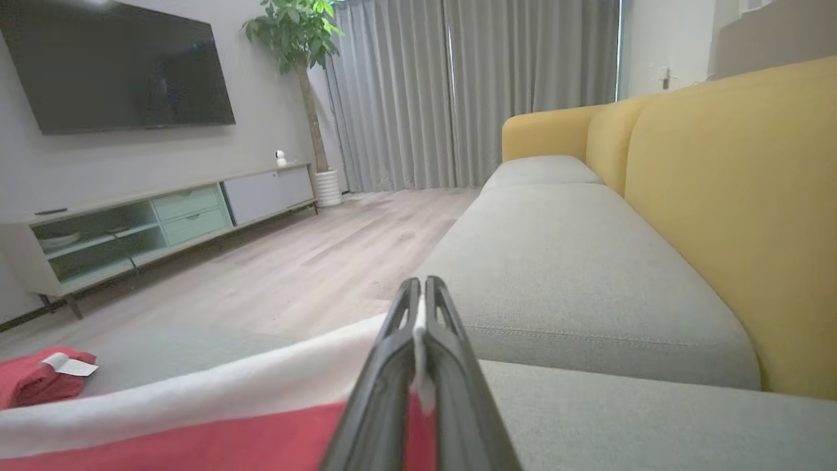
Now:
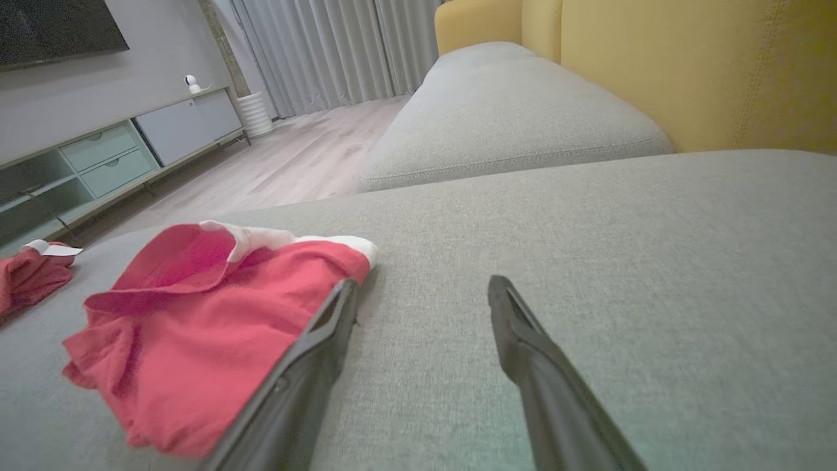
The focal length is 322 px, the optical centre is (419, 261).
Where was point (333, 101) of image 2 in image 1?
[399, 184]
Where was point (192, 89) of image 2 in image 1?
[279, 162]
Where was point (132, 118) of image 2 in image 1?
[221, 181]
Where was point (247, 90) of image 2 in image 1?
[326, 167]
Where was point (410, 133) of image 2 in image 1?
[454, 271]
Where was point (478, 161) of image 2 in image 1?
[519, 330]
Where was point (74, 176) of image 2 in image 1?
[157, 225]
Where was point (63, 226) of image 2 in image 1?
[132, 267]
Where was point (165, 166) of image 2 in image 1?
[237, 225]
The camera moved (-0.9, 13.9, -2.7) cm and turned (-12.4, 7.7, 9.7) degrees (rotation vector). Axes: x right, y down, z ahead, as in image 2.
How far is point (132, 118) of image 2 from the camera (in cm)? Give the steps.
Same point in image 1: (221, 181)
Lens distortion: too large to triangulate
Depth by eye ~ 183.6 cm
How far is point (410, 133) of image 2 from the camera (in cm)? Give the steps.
Same point in image 1: (454, 271)
Lens distortion: small
Without the rotation = (454, 271) rotated by (12.4, -7.7, -9.7) degrees = (406, 199)
Shift in y = 199 - 133 = 66 px
Pixels from centre = 199 - 261 = -62 px
Depth = (focal length * move down - pixels from centre * move ahead) / shift = (322 * 13.9 - (-62) * (-2.7)) / 66 = (4475.8 - 167.4) / 66 = 4308.4 / 66 = 65.3 cm
